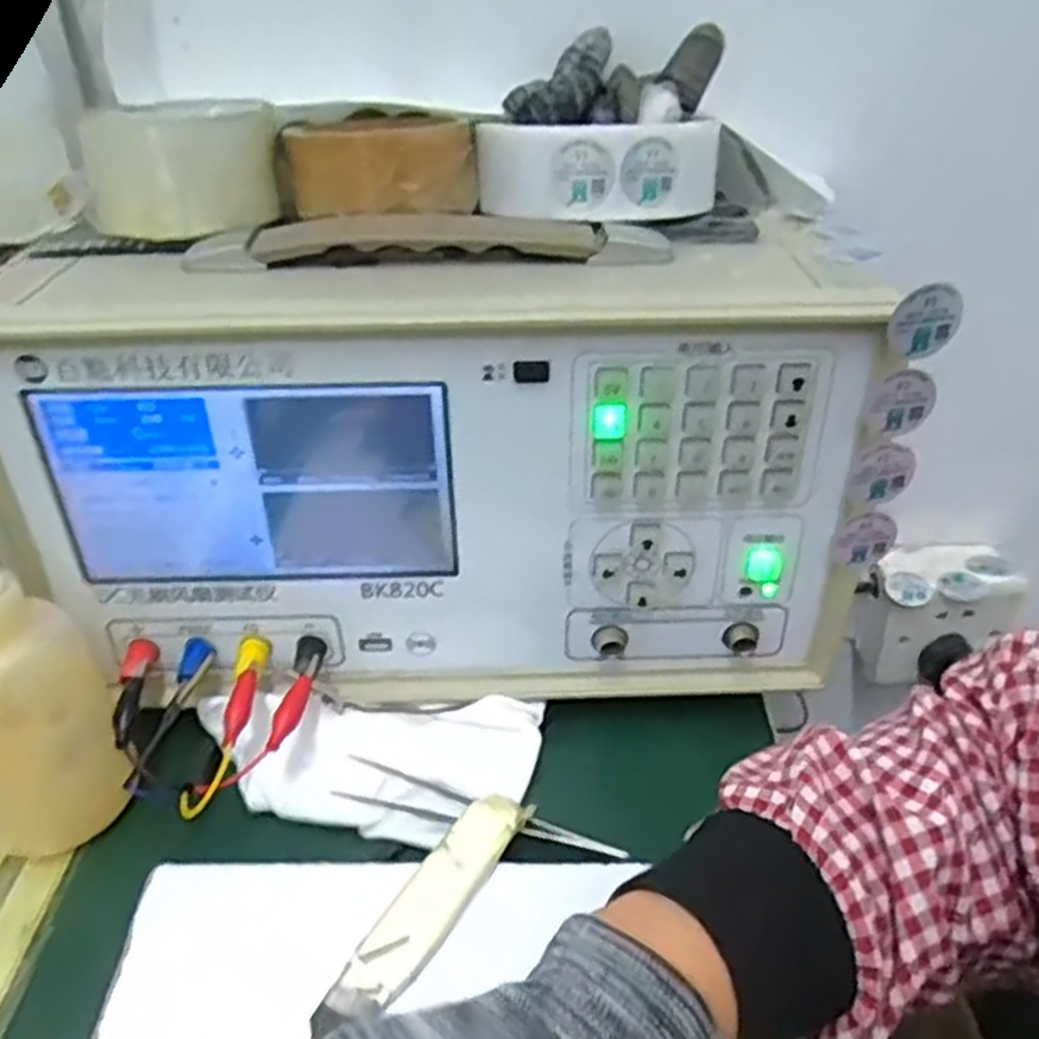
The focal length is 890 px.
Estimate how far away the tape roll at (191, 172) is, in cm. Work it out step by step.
Endpoints: (84, 171), (274, 172)
True size ≈ 8.5 cm
Apparent size = √((274 − 84)² + (172 − 171)²) = 190 px
Depth = focal length × true size ÷ apparent size = 890 × 8.5 ÷ 190 = 39.8 cm
